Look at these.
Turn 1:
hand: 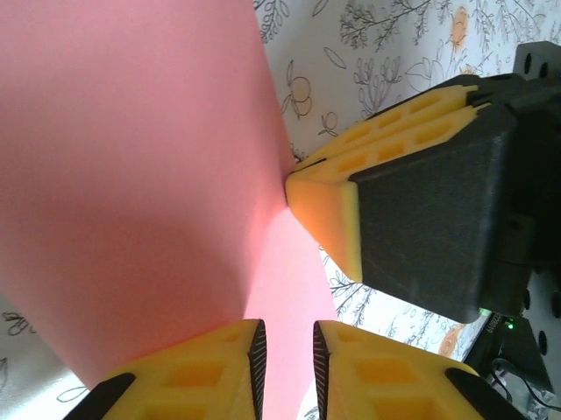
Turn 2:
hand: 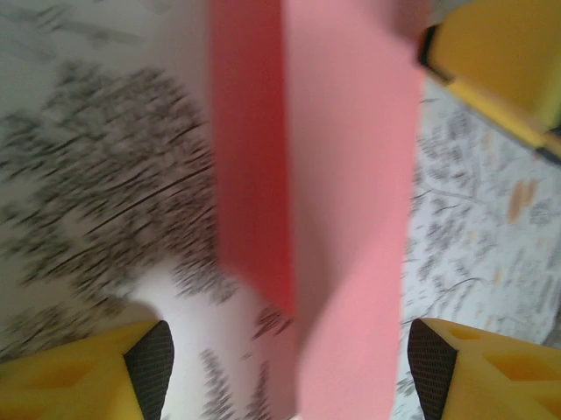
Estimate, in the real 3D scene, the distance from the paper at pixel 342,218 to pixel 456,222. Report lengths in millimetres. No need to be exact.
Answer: Close to 117 mm.
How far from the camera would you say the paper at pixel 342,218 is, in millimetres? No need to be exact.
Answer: About 138 mm from the camera.
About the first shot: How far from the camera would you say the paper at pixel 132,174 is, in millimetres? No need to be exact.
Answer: I'd estimate 81 mm.
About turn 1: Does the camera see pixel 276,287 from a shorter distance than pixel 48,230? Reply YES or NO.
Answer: NO.
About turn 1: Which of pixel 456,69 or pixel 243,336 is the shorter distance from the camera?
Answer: That's pixel 243,336.
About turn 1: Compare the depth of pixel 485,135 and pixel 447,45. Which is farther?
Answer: pixel 447,45
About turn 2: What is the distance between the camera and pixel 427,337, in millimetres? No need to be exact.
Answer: The depth is 81 mm.
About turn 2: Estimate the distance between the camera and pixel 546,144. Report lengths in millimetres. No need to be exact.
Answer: It's roughly 86 mm from the lens.
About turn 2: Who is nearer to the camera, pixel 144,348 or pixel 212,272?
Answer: Pixel 144,348 is the nearer one.
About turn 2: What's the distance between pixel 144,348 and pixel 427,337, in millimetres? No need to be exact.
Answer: Somewhere around 66 mm.
